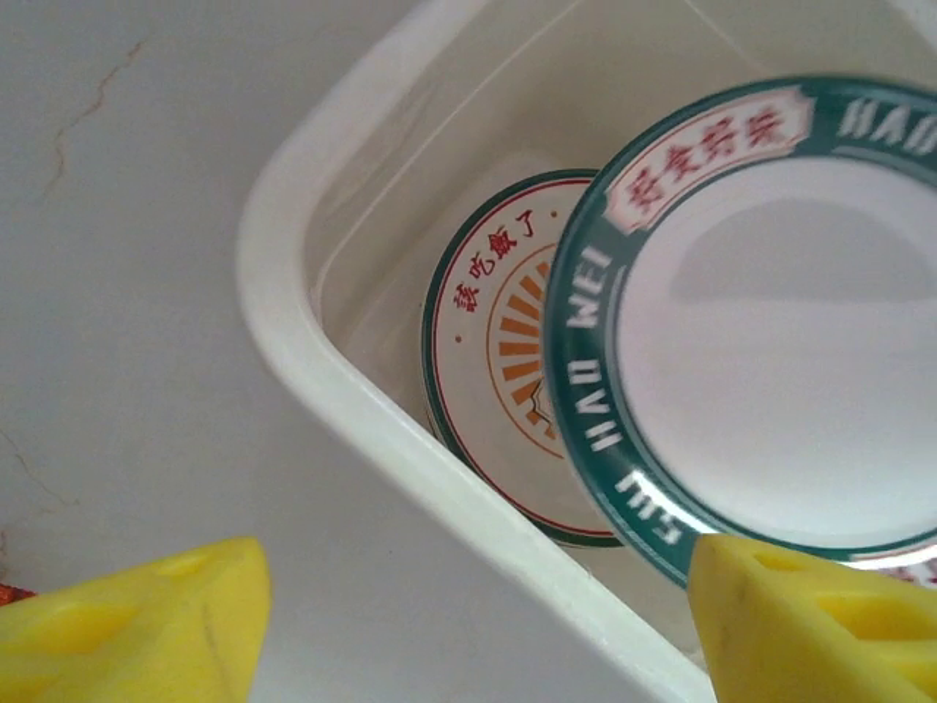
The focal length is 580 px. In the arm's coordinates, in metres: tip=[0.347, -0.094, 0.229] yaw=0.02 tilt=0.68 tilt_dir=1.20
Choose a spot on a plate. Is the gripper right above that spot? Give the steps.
Plate: at (740, 336)
Spot straight below the gripper: (434, 538)
Error right in the picture ~ 0.117 m
Error up in the picture ~ 0.057 m
Picture right, in the arm's axes = (cos(yaw), sin(yaw)) = (cos(0.02), sin(0.02)) = (1.000, 0.020)
Picture up, in the arm's axes = (-sin(yaw), cos(yaw)) = (-0.020, 1.000)
Move = error right * picture right + error up * picture up = 0.117 * (1.000, 0.020) + 0.057 * (-0.020, 1.000) = (0.116, 0.059) m
Target = tip + move = (0.347, -0.094) + (0.116, 0.059) = (0.463, -0.035) m
Distance to move = sqrt(0.116**2 + 0.059**2) = 0.130 m
Lined up (within 0.02 m)? 0.130 >= 0.02, so no
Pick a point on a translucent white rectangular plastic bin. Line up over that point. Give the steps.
Translucent white rectangular plastic bin: at (375, 154)
Spot straight below the gripper: (434, 538)
Error right in the picture ~ -0.012 m
Error up in the picture ~ 0.094 m
Picture right, in the arm's axes = (cos(yaw), sin(yaw)) = (cos(0.02), sin(0.02)) = (1.000, 0.020)
Picture up, in the arm's axes = (-sin(yaw), cos(yaw)) = (-0.020, 1.000)
Move = error right * picture right + error up * picture up = -0.012 * (1.000, 0.020) + 0.094 * (-0.020, 1.000) = (-0.014, 0.094) m
Target = tip + move = (0.347, -0.094) + (-0.014, 0.094) = (0.333, 0.000) m
Distance to move = sqrt((-0.014)**2 + 0.094**2) = 0.095 m
Lined up to begin with (within 0.02 m)? 0.095 >= 0.02, so no
